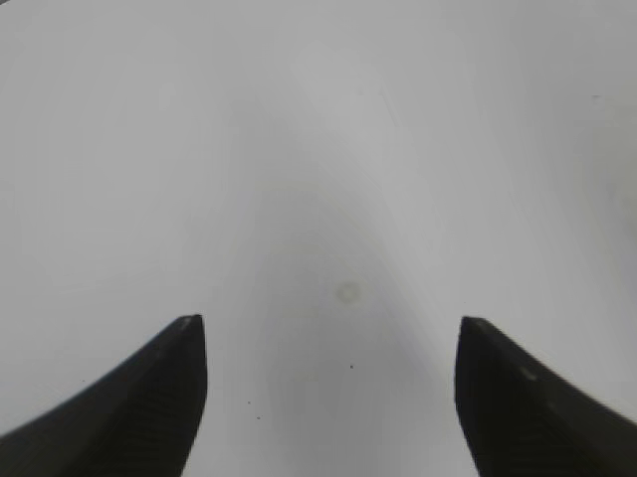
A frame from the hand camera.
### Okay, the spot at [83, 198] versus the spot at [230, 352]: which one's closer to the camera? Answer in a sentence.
Pretty sure it's the spot at [230, 352].

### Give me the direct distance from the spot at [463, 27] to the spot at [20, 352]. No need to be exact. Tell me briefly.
Estimated: 392 mm.

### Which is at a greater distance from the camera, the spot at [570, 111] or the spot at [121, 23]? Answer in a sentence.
The spot at [121, 23] is further.

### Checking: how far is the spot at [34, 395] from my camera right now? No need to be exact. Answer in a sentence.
The depth is 345 mm.

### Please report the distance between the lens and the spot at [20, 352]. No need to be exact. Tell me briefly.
Somewhere near 357 mm.

